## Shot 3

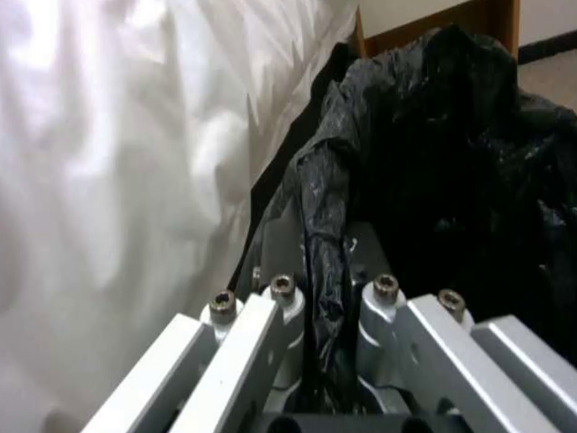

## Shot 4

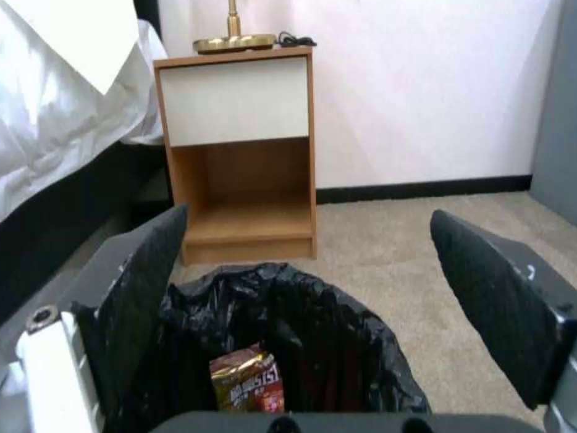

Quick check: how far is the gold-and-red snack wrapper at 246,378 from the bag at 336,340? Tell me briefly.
roughly 10.3 centimeters

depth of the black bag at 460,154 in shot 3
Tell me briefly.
It's 18.0 centimeters away.

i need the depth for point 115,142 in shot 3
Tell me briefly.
The camera is 18.1 centimeters from point 115,142 in shot 3.

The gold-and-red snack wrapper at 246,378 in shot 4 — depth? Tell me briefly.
It's 32.2 centimeters away.

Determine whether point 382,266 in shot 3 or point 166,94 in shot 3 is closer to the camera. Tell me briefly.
That would be point 382,266 in shot 3.

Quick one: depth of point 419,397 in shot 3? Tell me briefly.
It's 8.7 centimeters away.

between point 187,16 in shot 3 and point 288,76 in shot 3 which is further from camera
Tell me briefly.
Point 288,76 in shot 3 sits farther back.

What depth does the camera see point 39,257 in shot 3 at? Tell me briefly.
Approximately 14.2 centimeters.

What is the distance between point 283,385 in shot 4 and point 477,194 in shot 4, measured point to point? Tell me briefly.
The distance is about 109.8 centimeters.

